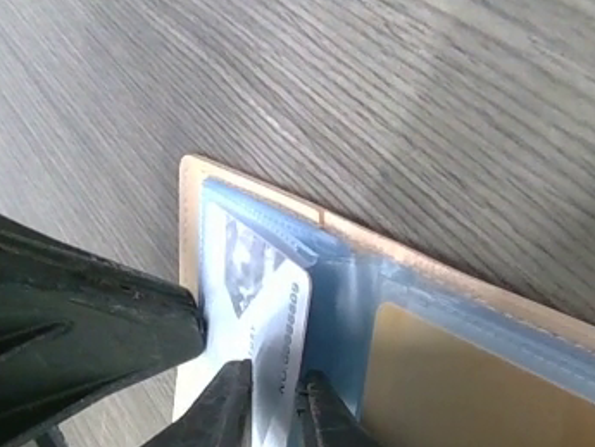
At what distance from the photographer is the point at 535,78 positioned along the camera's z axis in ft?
0.338

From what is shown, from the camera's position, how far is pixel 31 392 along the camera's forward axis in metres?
0.163

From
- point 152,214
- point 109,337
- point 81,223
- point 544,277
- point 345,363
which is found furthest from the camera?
point 81,223

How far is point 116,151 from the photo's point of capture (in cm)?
21.9

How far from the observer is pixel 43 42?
25.2cm

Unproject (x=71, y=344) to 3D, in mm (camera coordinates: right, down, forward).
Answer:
(-55, 29, 161)

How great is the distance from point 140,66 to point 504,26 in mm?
120

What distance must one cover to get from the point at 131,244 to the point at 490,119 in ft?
0.467

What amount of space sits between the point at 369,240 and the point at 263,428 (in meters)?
0.054

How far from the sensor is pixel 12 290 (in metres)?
0.149

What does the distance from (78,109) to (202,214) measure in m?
0.085

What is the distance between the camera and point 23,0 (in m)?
0.262

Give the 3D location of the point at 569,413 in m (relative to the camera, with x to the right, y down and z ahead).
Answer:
(0.043, 0.030, 0.104)

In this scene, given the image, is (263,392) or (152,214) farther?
(152,214)

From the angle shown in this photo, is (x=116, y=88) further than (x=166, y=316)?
Yes

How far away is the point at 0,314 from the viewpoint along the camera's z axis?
0.151 metres

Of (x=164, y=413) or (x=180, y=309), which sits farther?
(x=164, y=413)

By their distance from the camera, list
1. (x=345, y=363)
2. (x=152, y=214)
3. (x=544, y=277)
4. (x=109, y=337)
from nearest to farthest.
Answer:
(x=544, y=277) < (x=345, y=363) < (x=109, y=337) < (x=152, y=214)

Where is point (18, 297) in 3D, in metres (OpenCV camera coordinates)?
(-0.063, 0.017, 0.150)

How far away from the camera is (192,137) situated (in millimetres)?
181

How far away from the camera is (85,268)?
0.534ft

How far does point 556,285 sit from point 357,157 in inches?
1.84

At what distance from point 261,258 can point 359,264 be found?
3.0 cm
